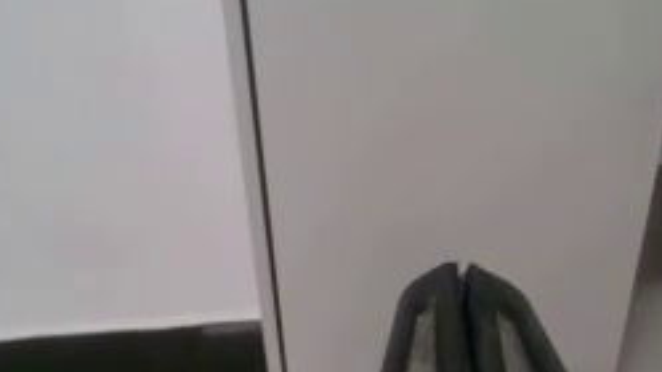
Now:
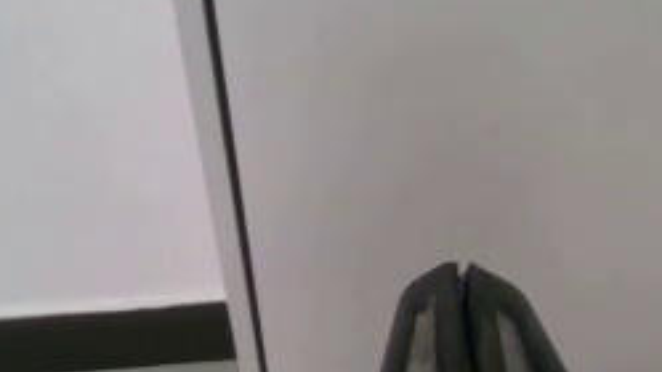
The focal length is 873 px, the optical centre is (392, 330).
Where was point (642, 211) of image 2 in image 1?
[551, 170]
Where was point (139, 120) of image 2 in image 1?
[183, 164]
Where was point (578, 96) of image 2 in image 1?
[497, 82]
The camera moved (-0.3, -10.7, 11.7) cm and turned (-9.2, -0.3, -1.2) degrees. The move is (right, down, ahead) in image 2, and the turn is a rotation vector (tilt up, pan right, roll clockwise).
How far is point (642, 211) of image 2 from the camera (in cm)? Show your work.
Same point in image 1: (551, 170)
Lens distortion: small
Without the rotation = (551, 170) rotated by (9.2, 0.3, 1.2) degrees = (568, 23)
Shift in y = 23 - 211 = -188 px
Pixels from centre = 23 - 330 = -307 px
Depth = (focal length × move down - pixels from centre × move ahead) / shift = (873 × (-10.7) - (-307) × 11.7) / (-188) = (-9341.1 - (-3591.9)) / (-188) = -5749.2 / (-188) = 30.6 cm
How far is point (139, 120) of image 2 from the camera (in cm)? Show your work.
Same point in image 1: (183, 164)
Lens distortion: small
Without the rotation = (183, 164) rotated by (9.2, 0.3, 1.2) degrees = (184, 9)
Shift in y = 9 - 120 = -111 px
Pixels from centre = 9 - 330 = -321 px
Depth = (focal length × move down - pixels from centre × move ahead) / shift = (873 × (-10.7) - (-321) × 11.7) / (-111) = (-9341.1 - (-3755.7)) / (-111) = -5585.4 / (-111) = 50.3 cm
